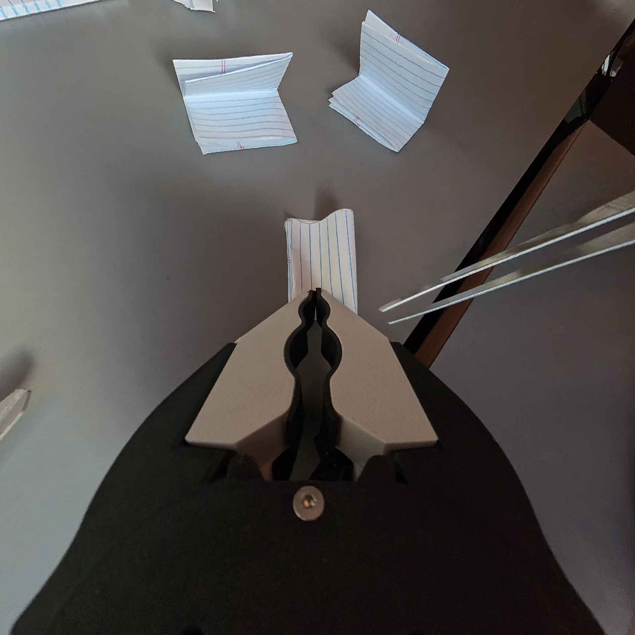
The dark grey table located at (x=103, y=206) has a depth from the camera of 146 millimetres.
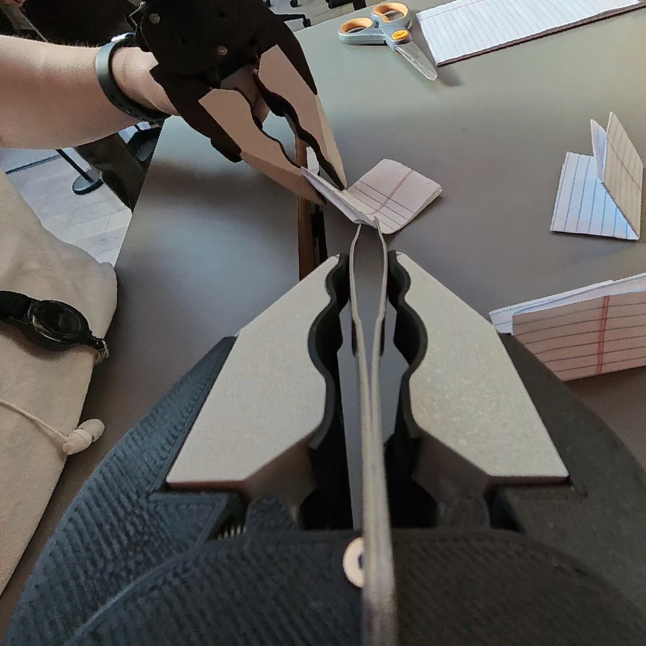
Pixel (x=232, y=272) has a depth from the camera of 290 millimetres.
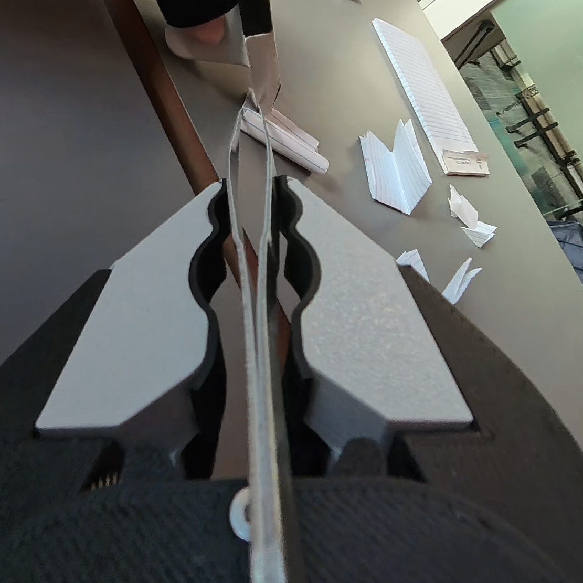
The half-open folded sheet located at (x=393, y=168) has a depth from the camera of 361 millimetres.
